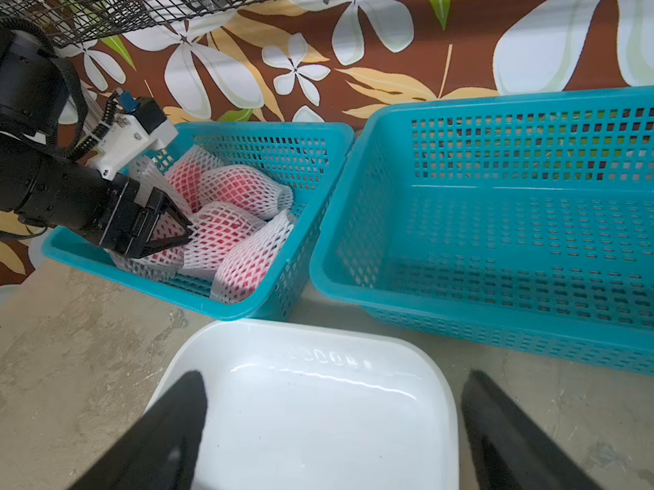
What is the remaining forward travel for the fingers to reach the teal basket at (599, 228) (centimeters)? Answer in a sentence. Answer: Measured along the approach axis, the fingertips are short of the teal basket at (599, 228) by 24.6 cm.
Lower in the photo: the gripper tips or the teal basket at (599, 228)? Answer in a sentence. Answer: The gripper tips are lower in the photo.
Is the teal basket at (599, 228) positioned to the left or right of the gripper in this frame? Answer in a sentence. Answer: The lateral correction needed for the teal basket at (599, 228) is to the right.
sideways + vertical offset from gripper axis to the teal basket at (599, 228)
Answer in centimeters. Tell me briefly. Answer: You'd move 27.8 cm right and 10.0 cm down.
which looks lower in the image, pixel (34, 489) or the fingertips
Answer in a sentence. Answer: In the image, pixel (34, 489) appears lower than the fingertips.
